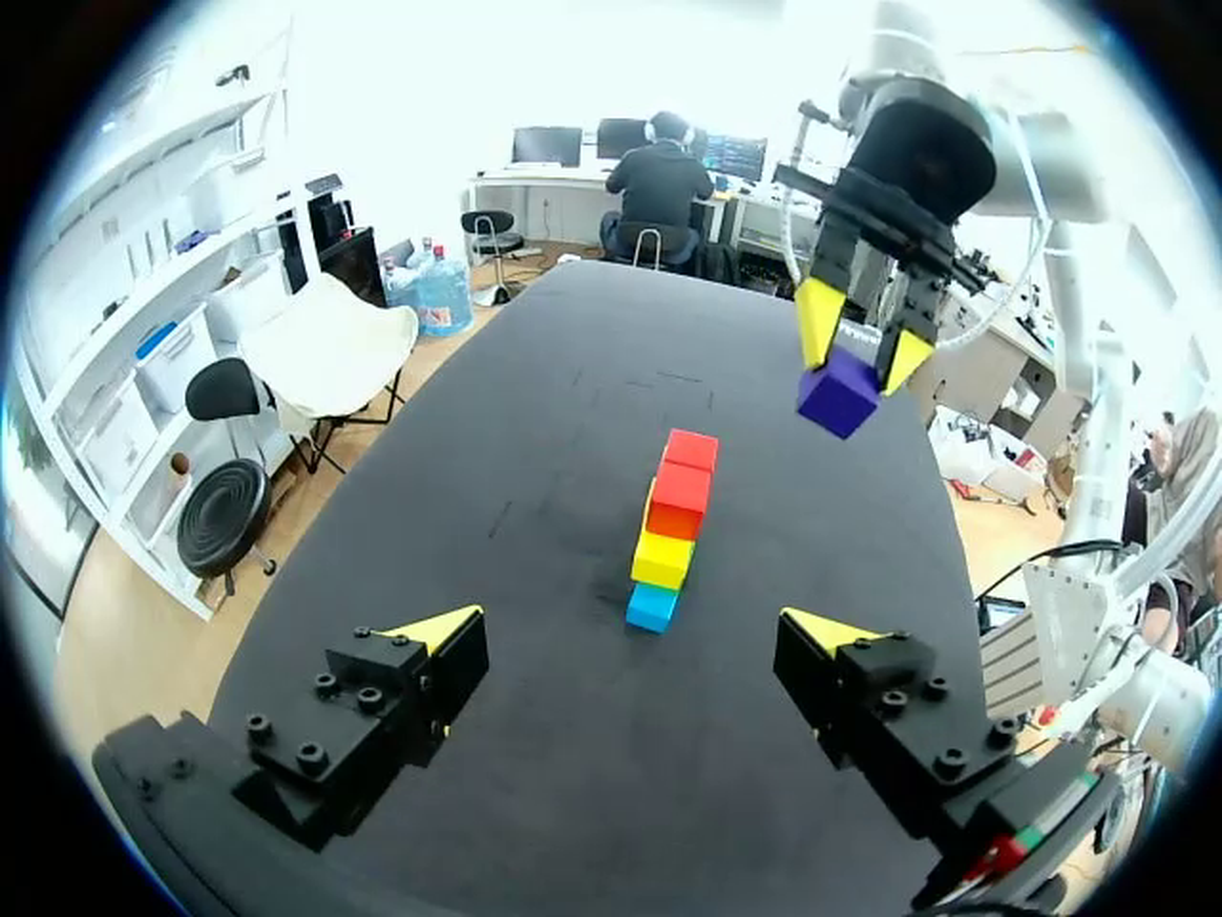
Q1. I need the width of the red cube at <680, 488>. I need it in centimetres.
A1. 3.0

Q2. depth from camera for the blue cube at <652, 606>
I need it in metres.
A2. 0.264

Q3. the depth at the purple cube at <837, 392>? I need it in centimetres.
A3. 16.0

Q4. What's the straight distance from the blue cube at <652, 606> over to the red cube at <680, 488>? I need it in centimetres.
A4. 9.4

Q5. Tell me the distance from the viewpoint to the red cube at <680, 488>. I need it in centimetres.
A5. 22.2

